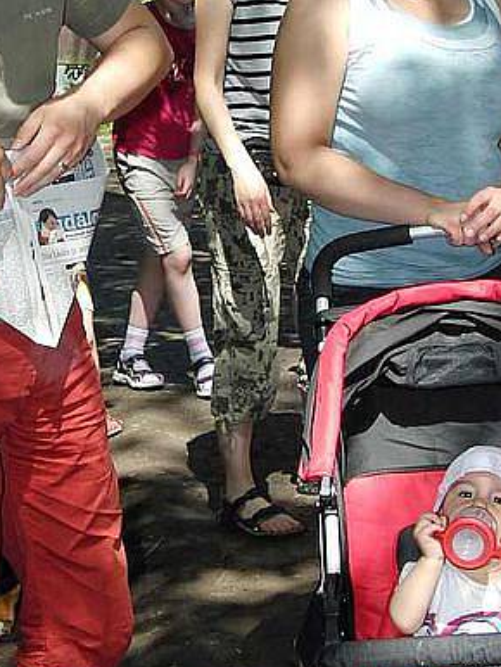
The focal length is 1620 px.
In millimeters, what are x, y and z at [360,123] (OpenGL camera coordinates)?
(247, 474, -3662)

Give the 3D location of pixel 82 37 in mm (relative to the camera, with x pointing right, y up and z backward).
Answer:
(-375, 660, -3598)

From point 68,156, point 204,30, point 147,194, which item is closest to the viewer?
point 68,156

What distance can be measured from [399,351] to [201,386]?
426 centimetres

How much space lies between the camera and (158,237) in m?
7.49

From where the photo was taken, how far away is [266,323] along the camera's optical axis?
18.2 ft

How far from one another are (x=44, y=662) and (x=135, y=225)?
35.4 ft

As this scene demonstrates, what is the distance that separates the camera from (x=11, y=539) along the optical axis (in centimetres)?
353

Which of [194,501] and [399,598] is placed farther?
[194,501]

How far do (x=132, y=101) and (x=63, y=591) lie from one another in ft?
3.51

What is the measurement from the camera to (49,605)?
351 cm

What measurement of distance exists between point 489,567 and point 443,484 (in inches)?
8.4

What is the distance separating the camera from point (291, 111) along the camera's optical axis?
3642 mm

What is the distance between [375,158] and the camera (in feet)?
12.1

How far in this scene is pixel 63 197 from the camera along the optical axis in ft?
11.0

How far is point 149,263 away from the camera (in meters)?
7.89

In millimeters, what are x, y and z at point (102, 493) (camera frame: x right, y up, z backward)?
(-320, -346, -3522)

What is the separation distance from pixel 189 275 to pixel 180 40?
110cm

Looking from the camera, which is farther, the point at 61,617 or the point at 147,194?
the point at 147,194

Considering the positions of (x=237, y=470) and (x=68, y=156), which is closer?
(x=68, y=156)

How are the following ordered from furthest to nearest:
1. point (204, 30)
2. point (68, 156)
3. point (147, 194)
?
point (147, 194) → point (204, 30) → point (68, 156)

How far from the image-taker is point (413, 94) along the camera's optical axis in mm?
3621

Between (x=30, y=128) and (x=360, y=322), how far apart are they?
2.69ft
